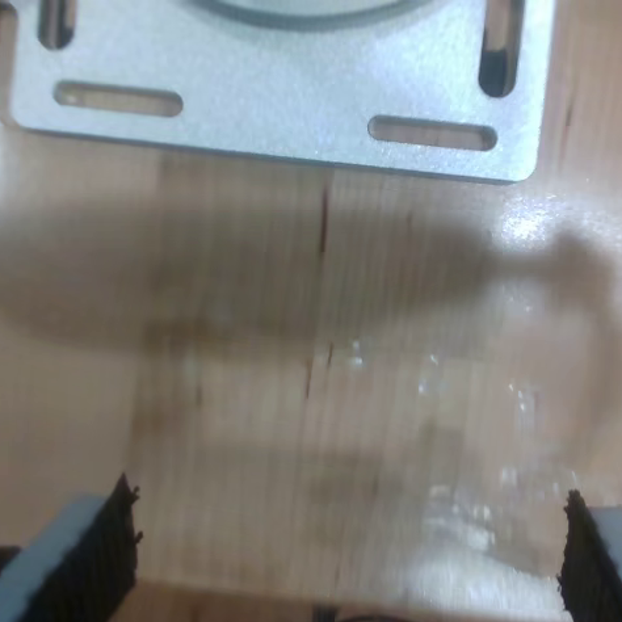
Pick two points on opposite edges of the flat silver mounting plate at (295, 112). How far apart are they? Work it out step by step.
Actual size ≈ 13.4 cm
Opposite edges: (9, 91), (545, 91)
Apparent size = 545 - 9 = 536 px
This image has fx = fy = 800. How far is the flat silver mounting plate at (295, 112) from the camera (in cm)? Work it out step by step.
Depth = focal length × actual size / apparent size = 800 × 13.4 / 536 = 20.0 cm
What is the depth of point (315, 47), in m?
0.201
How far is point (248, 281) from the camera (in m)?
0.211
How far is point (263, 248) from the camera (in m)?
0.211
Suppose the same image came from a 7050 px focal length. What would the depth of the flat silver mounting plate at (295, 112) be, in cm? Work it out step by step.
Depth = focal length × actual size / apparent size = 7050 × 13.4 / 536 = 176.2 cm
